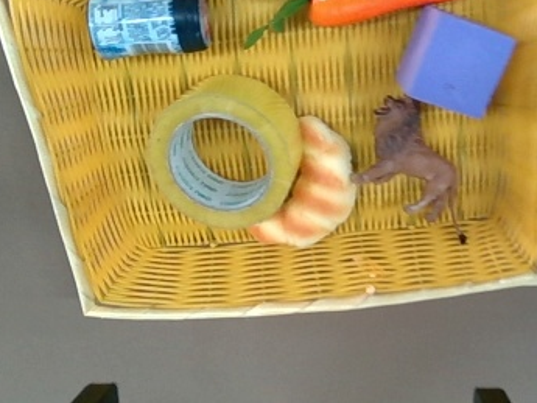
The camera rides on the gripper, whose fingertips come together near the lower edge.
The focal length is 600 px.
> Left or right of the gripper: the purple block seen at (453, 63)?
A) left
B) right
B
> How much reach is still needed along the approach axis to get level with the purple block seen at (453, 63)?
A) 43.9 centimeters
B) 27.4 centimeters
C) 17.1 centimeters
B
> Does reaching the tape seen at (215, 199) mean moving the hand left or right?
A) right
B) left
B
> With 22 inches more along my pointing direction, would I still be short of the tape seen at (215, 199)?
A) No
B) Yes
A
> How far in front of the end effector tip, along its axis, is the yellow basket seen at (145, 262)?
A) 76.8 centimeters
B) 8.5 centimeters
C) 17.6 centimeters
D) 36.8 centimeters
D
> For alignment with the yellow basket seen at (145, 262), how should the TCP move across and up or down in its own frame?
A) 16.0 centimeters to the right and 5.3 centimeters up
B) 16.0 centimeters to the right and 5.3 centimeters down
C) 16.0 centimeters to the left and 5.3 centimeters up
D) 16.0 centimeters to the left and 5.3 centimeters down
D
